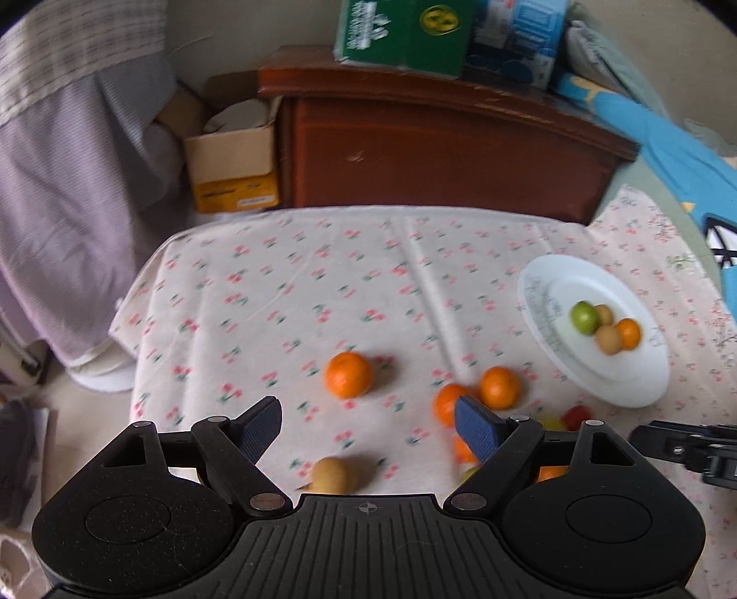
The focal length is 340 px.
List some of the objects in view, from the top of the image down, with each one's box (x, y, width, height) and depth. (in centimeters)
brown wooden furniture: [258, 47, 379, 176], 30.7 cm
cardboard box: [184, 99, 96, 114], 42.5 cm
white plate: [518, 255, 152, 153], 33.2 cm
green fruit: [569, 301, 32, 34], 28.1 cm
brown potato: [594, 304, 20, 21], 28.6 cm
orange fruit: [616, 318, 26, 32], 27.0 cm
brown potato: [595, 325, 27, 30], 27.1 cm
orange fruit: [323, 352, 51, 47], 21.8 cm
orange fruit: [480, 366, 41, 45], 22.6 cm
orange fruit: [433, 383, 37, 44], 21.6 cm
red fruit: [560, 405, 33, 27], 22.1 cm
orange fruit: [453, 435, 26, 29], 20.6 cm
brown potato: [308, 457, 49, 38], 17.5 cm

